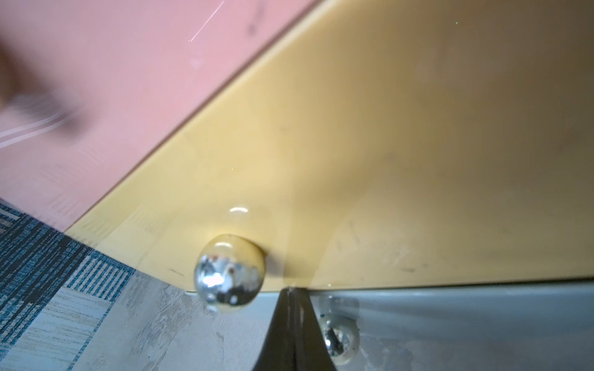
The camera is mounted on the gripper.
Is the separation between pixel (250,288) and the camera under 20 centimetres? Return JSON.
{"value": true}
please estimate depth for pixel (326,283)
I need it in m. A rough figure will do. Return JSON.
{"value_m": 0.09}
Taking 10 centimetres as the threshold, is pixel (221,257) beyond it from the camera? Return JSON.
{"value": false}
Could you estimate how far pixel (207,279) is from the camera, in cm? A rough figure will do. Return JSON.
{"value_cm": 7}
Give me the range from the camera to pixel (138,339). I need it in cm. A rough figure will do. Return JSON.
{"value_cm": 34}
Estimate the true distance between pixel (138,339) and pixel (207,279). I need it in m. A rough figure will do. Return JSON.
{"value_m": 0.41}
